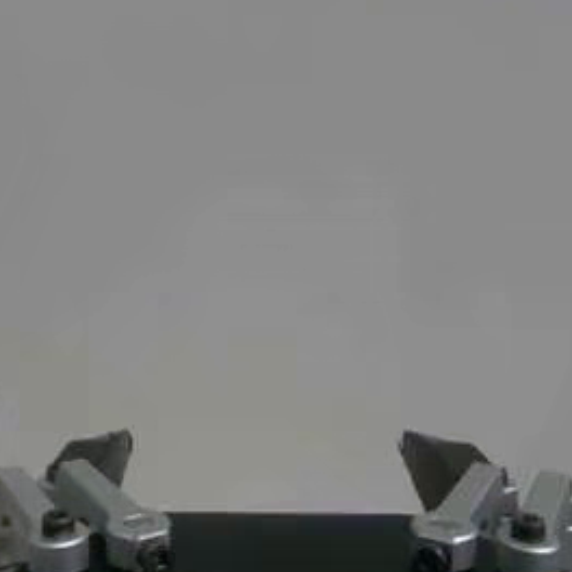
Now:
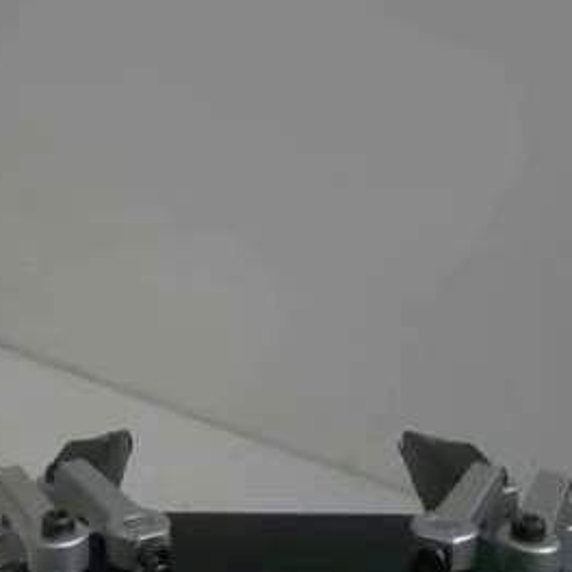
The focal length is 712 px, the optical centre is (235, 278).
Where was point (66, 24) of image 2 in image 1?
[162, 244]
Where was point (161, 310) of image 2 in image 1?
[288, 505]
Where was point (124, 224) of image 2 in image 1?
[241, 424]
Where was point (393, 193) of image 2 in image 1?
[506, 376]
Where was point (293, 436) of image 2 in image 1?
out of view
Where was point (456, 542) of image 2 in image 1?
on the gripper
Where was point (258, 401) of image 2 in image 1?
out of view
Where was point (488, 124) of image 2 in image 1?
out of view
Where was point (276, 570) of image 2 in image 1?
on the gripper
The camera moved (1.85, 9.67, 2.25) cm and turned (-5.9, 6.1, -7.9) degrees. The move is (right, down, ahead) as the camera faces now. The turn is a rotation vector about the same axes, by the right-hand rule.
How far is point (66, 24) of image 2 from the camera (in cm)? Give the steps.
In image 1: (162, 244)
Lens distortion: small
Without the rotation = (162, 244) rotated by (5.9, -6.1, 7.9) degrees = (94, 154)
Shift in y = 154 − 24 = 130 px
Pixels from centre = 154 − 278 = -124 px
Depth = (focal length × move down − pixels from centre × move ahead) / shift = (712 × 9.67 − (-124) × 2.25) / 130 = (6885.04 − (-279)) / 130 = 7164.04 / 130 = 55.1 cm
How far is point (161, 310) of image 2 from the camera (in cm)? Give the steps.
In image 1: (288, 505)
Lens distortion: small
Without the rotation = (288, 505) rotated by (5.9, -6.1, 7.9) degrees = (186, 426)
Shift in y = 426 − 310 = 116 px
Pixels from centre = 426 − 278 = 148 px
Depth = (focal length × move down − pixels from centre × move ahead) / shift = (712 × 9.67 − 148 × 2.25) / 116 = (6885.04 − 333) / 116 = 6552.04 / 116 = 56.5 cm
